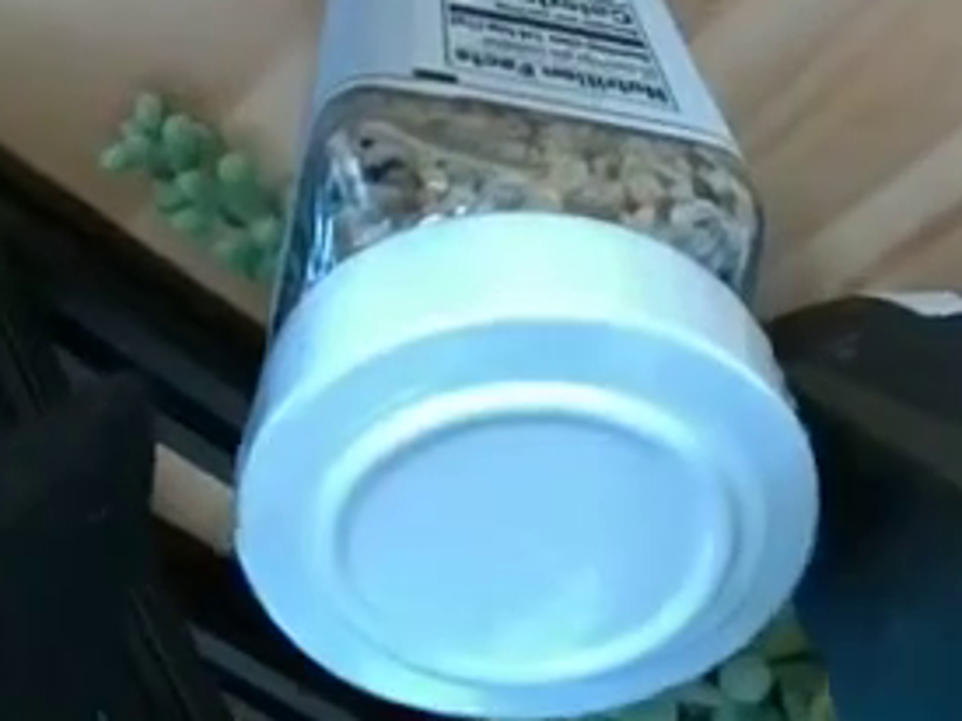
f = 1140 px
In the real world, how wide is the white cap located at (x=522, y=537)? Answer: 4.3 cm
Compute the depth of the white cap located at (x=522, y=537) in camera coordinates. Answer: 8.8 cm
